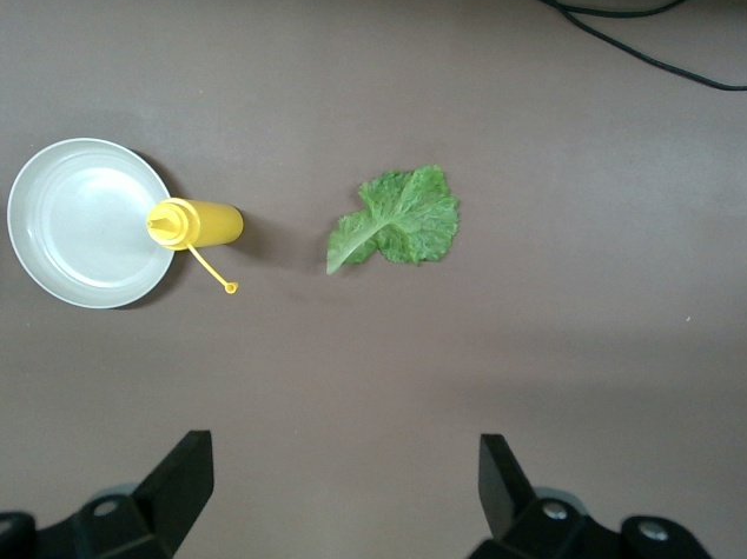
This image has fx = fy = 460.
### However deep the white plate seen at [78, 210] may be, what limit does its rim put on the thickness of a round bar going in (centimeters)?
Approximately 18 centimetres.

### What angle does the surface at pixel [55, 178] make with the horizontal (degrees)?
Approximately 18 deg.

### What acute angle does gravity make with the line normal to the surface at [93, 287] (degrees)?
Approximately 22 deg.

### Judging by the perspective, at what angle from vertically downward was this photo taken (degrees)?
Approximately 8 deg.

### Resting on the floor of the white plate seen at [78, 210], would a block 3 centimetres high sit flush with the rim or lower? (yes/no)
No.

